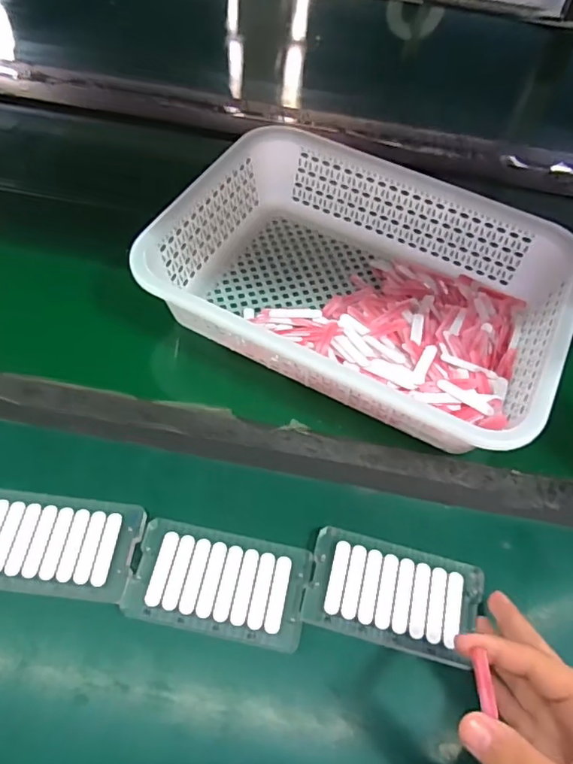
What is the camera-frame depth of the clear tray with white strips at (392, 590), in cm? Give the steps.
Edges: (313, 574), (475, 618)
Actual size across the view ≈ 12.0 cm
Size in the image = √((475 − 313)² + (618 − 574)²) = 168 px
Focal length ≈ 560 px
Depth = focal length × actual size / size in the image = 560 × 12.0 / 168 = 40.0 cm
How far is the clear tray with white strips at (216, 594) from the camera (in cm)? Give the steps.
Edges: (125, 585), (301, 624)
Actual size across the view ≈ 12.7 cm
Size in the image = √((301 − 125)² + (624 − 585)²) = 180 px
Depth = focal length × actual size / size in the image = 560 × 12.7 / 180 = 39.5 cm
